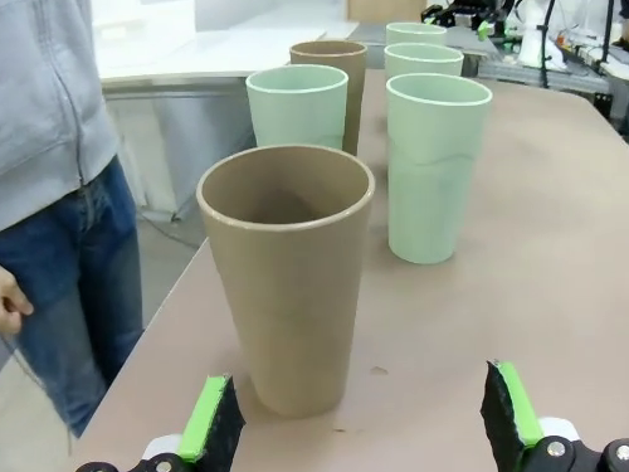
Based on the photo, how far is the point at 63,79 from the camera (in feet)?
1.652

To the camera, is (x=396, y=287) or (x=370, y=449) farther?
(x=396, y=287)

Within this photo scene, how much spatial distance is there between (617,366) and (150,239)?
207.8 cm

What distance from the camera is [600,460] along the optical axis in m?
0.079

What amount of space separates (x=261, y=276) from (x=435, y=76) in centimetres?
27.9

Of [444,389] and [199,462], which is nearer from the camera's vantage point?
[199,462]

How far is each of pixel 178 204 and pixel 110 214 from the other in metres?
1.650

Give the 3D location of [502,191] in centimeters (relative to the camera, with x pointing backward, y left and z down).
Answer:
(-52.9, -23.1, -5.5)

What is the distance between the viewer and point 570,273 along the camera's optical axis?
401mm

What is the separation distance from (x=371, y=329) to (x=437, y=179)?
0.131 m

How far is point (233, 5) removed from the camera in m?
2.600

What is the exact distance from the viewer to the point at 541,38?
67.16 inches

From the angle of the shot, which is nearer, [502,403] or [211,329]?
[502,403]

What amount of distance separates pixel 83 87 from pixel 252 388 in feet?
1.558

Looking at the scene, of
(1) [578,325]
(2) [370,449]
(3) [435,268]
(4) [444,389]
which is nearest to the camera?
(2) [370,449]

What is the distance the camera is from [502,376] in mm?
118

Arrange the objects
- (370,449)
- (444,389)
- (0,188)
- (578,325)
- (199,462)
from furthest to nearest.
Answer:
(0,188), (578,325), (444,389), (370,449), (199,462)

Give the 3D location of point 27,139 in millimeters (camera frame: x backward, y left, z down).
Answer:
(-470, 348, -119)

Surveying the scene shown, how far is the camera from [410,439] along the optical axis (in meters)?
0.271

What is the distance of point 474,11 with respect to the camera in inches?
27.39

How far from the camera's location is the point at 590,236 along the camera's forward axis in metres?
0.449

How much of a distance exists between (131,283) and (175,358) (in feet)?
1.685

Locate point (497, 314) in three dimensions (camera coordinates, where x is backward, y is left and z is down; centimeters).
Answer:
(-36.1, -15.5, 6.5)
